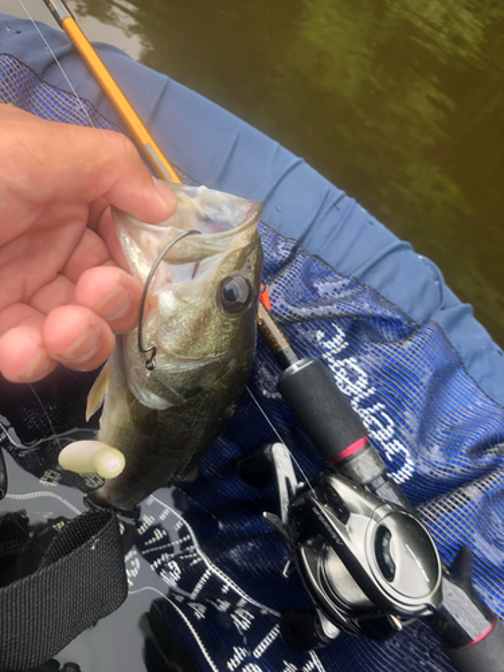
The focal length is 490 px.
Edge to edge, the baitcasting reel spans 9 cm.
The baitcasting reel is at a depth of 19 cm.
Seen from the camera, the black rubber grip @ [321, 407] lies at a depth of 23 cm.
